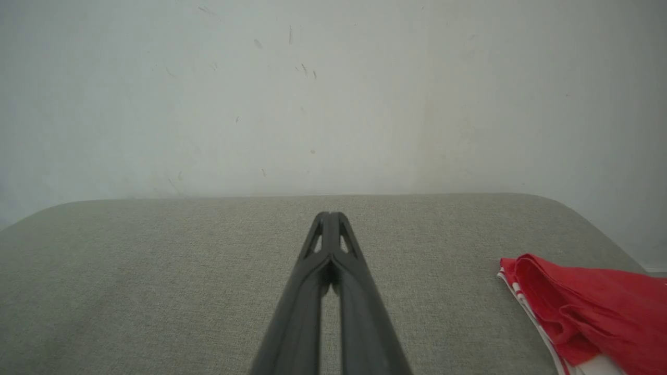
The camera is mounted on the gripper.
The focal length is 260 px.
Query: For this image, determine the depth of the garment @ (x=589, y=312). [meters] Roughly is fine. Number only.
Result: 0.17
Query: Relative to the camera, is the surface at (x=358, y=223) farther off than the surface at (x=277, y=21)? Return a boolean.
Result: False
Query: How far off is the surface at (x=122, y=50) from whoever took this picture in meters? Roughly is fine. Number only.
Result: 0.50
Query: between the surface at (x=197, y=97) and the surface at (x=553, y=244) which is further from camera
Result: surface at (x=197, y=97)
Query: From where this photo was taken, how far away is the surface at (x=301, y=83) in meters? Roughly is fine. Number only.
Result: 0.49
